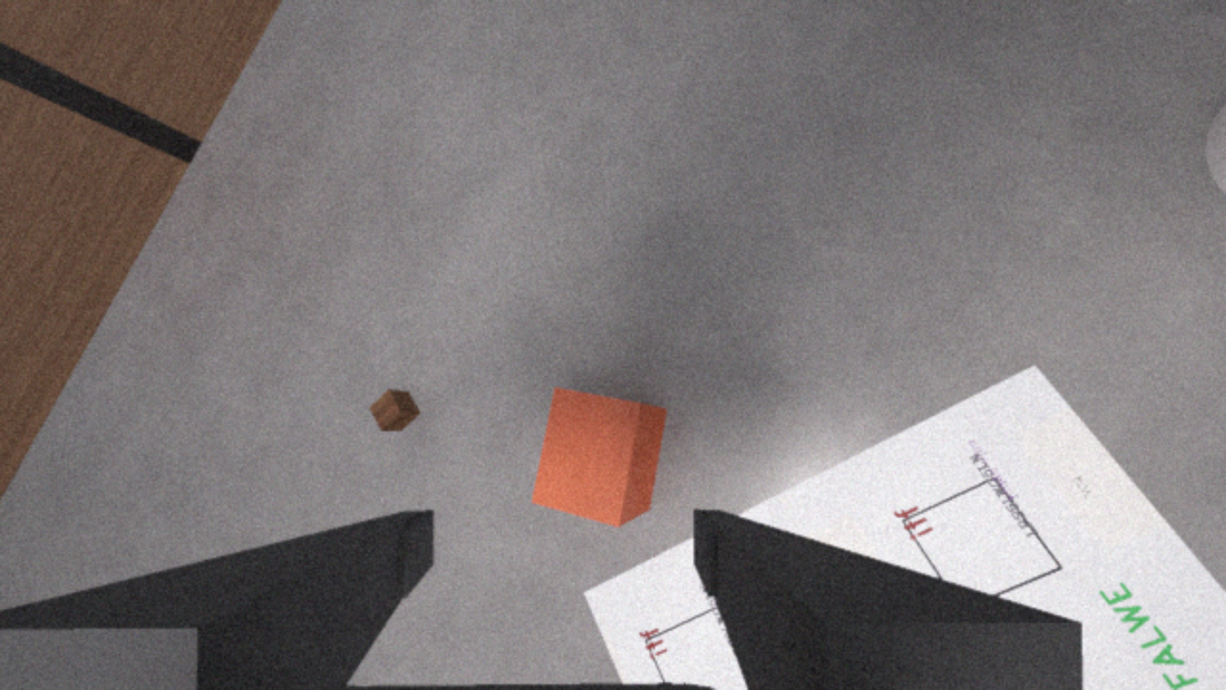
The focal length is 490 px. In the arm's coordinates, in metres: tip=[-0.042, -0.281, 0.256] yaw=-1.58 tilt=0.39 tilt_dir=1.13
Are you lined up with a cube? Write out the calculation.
Cube: at (395, 411)
Where the gripper would land: (693, 476)
Offset right in the picture ~ -0.223 m
Offset up in the picture ~ 0.044 m
Picture right, in the arm's axes = (cos(yaw), sin(yaw)) = (cos(-1.58), sin(-1.58)) = (-0.009, -1.000)
Picture up, in the arm's axes = (-sin(yaw), cos(yaw)) = (1.000, -0.009)
Move = offset right * picture right + offset up * picture up = -0.223 * (-0.009, -1.000) + 0.044 * (1.000, -0.009) = (0.046, 0.223) m
Goal = tip + move = (-0.042, -0.281) + (0.046, 0.223) = (0.004, -0.058) m
Distance to move = sqrt(0.046**2 + 0.223**2) = 0.228 m
Lined up (within 0.02 m)? 0.228 >= 0.02, so no
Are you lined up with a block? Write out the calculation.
Block: at (598, 457)
Where the gripper would land: (693, 476)
Offset right in the picture ~ -0.041 m
Offset up in the picture ~ 0.015 m
Picture right, in the arm's axes = (cos(yaw), sin(yaw)) = (cos(-1.58), sin(-1.58)) = (-0.009, -1.000)
Picture up, in the arm's axes = (-sin(yaw), cos(yaw)) = (1.000, -0.009)
Move = offset right * picture right + offset up * picture up = -0.041 * (-0.009, -1.000) + 0.015 * (1.000, -0.009) = (0.015, 0.041) m
Goal = tip + move = (-0.042, -0.281) + (0.015, 0.041) = (-0.027, -0.240) m
Distance to move = sqrt(0.015**2 + 0.041**2) = 0.044 m
Lined up (within 0.02 m)? 0.044 >= 0.02, so no
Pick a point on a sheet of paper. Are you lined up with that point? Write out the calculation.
Sheet of paper: at (972, 522)
Where the gripper would land: (693, 476)
Offset right in the picture ~ 0.149 m
Offset up in the picture ~ -0.019 m
Picture right, in the arm's axes = (cos(yaw), sin(yaw)) = (cos(-1.58), sin(-1.58)) = (-0.009, -1.000)
Picture up, in the arm's axes = (-sin(yaw), cos(yaw)) = (1.000, -0.009)
Move = offset right * picture right + offset up * picture up = 0.149 * (-0.009, -1.000) + (-0.019) * (1.000, -0.009) = (-0.020, -0.149) m
Goal = tip + move = (-0.042, -0.281) + (-0.020, -0.149) = (-0.062, -0.430) m
Distance to move = sqrt((-0.020)**2 + (-0.149)**2) = 0.150 m
Lined up (within 0.02 m)? 0.150 >= 0.02, so no
